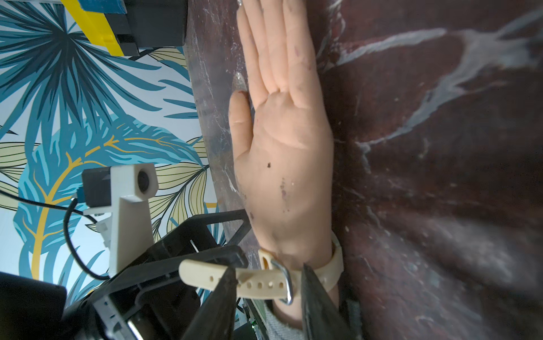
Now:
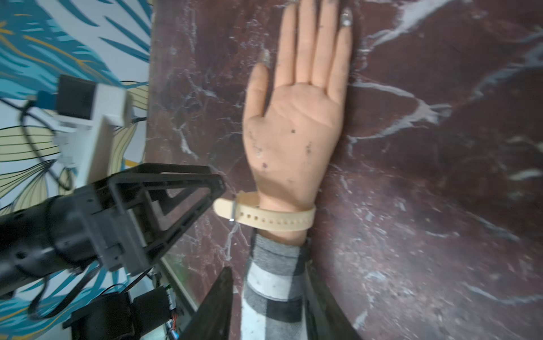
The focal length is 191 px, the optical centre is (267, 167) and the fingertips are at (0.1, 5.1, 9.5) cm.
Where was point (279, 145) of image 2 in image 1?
[258, 188]
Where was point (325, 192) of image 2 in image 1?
[354, 232]
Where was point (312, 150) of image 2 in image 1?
[287, 190]
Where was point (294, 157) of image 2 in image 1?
[273, 203]
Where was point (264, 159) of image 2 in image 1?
[250, 209]
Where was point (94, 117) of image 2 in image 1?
[113, 202]
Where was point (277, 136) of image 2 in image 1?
[256, 176]
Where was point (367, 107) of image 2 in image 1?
[369, 87]
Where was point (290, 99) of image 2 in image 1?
[262, 121]
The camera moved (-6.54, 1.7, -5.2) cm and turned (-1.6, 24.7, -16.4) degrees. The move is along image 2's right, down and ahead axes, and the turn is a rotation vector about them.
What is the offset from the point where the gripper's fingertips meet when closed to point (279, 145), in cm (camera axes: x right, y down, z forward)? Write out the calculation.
In image 1: (258, 188)
Lens distortion: small
Corrected for the turn = (258, 188) rotated by (1.6, -24.7, 16.4) degrees = (163, 168)
Parallax in x = 163 - 279 = -116 px
Pixels from centre = 163 - 267 = -104 px
Depth = (focal length * move right - pixels from centre * move ahead) / parallax = (191 * (-6.54) - (-104) * (-5.2)) / (-116) = (-1249.14 - 540.8) / (-116) = -1789.94 / (-116) = 15.4 cm
Right of the camera ≈ 1.0 cm
Down from the camera ≈ -1.6 cm
Offset = (right, down, depth) - fingertips = (1.0, -1.6, 15.4) - (0.1, 5.1, 9.5) = (0.9, -6.7, 5.9) cm
Would closing now pinch that exact spot? no
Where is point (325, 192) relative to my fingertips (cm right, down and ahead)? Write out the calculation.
In image 1: (354, 232)
Lens distortion: small
Corrected for the turn = (354, 232) rotated by (1.6, -24.7, 16.4) degrees = (248, 231)
Parallax in x = 248 - 325 = -77 px
Pixels from centre = 248 - 267 = -19 px
Depth = (focal length * move right - pixels from centre * move ahead) / parallax = (191 * (-6.54) - (-19) * (-5.2)) / (-77) = (-1249.14 - 98.8) / (-77) = -1347.94 / (-77) = 17.5 cm
Right of the camera ≈ 5.3 cm
Down from the camera ≈ 2.1 cm
Offset = (right, down, depth) - fingertips = (5.3, 2.1, 17.5) - (0.1, 5.1, 9.5) = (5.2, -3.0, 8.0) cm
Would closing now pinch that exact spot? no
